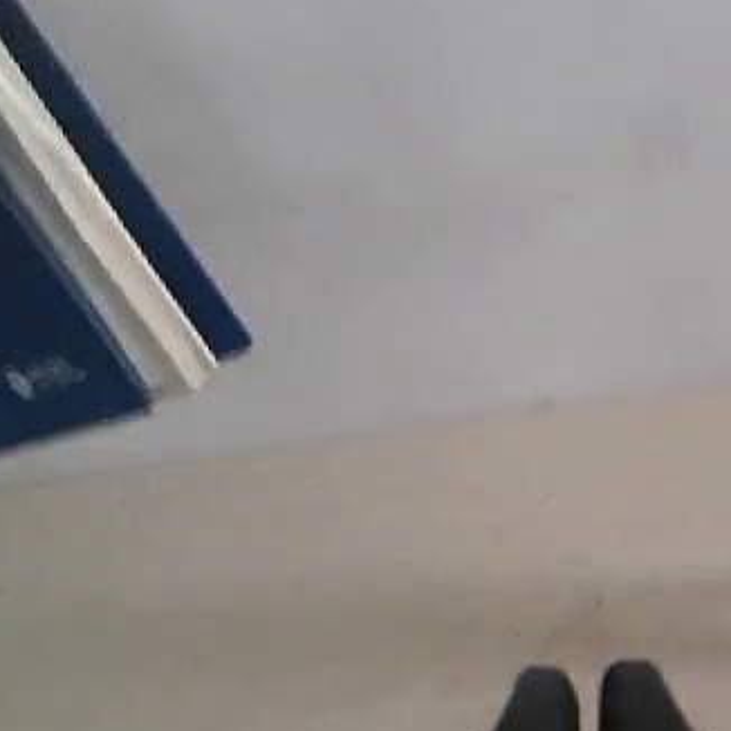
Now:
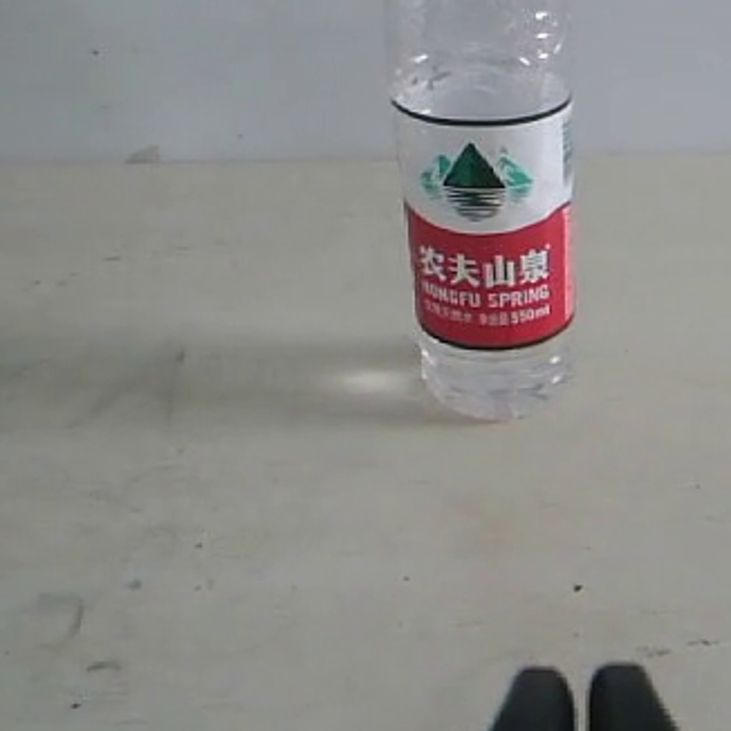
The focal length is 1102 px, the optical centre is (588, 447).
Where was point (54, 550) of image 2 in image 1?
out of view
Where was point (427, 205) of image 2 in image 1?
out of view
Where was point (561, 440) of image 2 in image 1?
out of view
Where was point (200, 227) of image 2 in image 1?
[600, 463]
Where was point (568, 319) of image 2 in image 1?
out of view
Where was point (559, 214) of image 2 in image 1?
out of view
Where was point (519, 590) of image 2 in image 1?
out of view
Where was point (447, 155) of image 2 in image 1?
out of view
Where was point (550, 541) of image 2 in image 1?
out of view
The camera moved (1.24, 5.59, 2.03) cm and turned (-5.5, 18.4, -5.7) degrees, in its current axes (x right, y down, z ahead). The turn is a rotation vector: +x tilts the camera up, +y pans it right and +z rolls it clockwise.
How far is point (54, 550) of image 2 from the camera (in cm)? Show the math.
In image 1: out of view, so can't triangulate
Depth ~ 38.9 cm
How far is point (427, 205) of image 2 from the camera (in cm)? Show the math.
In image 1: out of view, so can't triangulate
Depth ~ 39.6 cm
